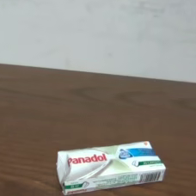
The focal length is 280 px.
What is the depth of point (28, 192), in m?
0.313
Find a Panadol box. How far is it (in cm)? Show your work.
Location: (111, 168)
Endpoints: (57, 173), (162, 161)
Apparent size = √((162 - 57)² + (173 - 161)²) = 106 px
Physical size ≈ 12.5 cm
Distance from the camera = focal length × physical size / apparent size = 280 × 12.5 / 106 = 33.0 cm
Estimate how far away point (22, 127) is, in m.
0.419
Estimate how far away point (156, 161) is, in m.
0.329
